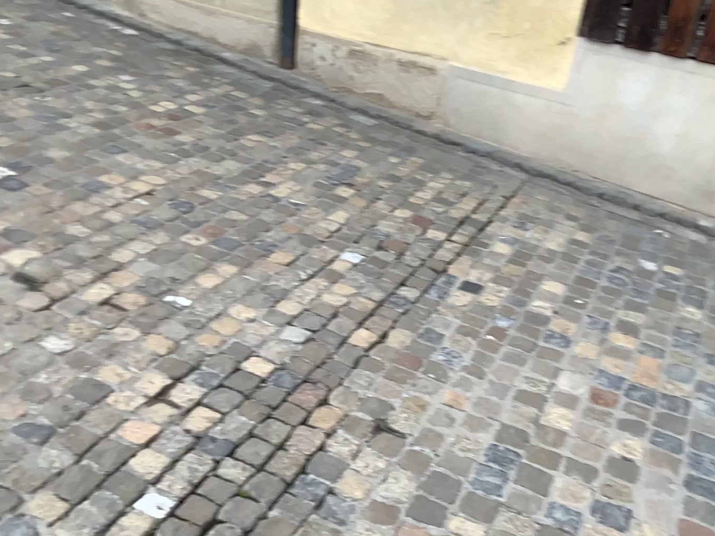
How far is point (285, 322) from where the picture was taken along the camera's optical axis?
8.61 ft

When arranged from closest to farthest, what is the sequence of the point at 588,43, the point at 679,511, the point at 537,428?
the point at 679,511, the point at 537,428, the point at 588,43

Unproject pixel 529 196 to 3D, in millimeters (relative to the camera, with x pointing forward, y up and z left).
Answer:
(4002, 341, -825)

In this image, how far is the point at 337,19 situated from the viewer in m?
4.76

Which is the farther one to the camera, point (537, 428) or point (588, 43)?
point (588, 43)

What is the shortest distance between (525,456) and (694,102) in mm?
2415

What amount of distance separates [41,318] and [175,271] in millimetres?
505

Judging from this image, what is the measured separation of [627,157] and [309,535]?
9.70 feet

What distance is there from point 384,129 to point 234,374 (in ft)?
8.21

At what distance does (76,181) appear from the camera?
325 cm

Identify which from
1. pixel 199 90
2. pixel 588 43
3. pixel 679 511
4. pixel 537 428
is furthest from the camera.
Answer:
pixel 199 90

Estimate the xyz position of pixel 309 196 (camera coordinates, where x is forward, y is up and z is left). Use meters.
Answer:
(3.54, 0.30, 0.20)

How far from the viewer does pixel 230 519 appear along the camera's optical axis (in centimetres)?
185

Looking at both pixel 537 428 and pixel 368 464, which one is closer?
pixel 368 464

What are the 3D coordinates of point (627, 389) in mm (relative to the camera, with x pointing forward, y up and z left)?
(2595, -382, -848)

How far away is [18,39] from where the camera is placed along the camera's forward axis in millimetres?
4831

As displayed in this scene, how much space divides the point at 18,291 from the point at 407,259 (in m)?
1.38

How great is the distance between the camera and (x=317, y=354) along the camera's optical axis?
98.4 inches

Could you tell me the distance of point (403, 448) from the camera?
2177 millimetres

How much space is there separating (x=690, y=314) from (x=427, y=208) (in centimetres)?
117

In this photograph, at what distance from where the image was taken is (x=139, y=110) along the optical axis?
13.5 ft

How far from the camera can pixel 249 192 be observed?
11.4 feet
